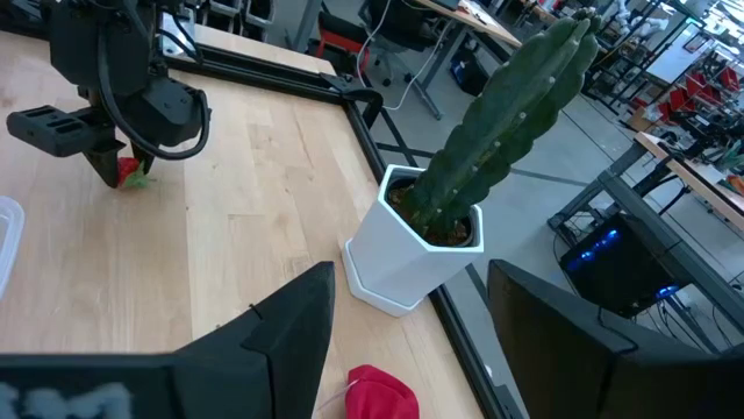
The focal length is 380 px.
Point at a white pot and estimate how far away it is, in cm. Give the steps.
Position in the image: (399, 267)
Endpoints: (364, 219), (458, 270)
Size in the image = sqrt((458 - 364)^2 + (270 - 219)^2) = 107 px
Physical size ≈ 11.8 cm
Distance = focal length * physical size / size in the image = 380 * 11.8 / 107 = 41.9 cm
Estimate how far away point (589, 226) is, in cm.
270.3
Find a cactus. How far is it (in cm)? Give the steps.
Position in the image: (533, 85)
Endpoints: (477, 97), (531, 146)
Size in the image = sqrt((531 - 477)^2 + (146 - 97)^2) = 73 px
Physical size ≈ 6.5 cm
Distance = focal length * physical size / size in the image = 380 * 6.5 / 73 = 33.8 cm
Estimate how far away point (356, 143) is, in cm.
70.7
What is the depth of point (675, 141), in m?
2.283
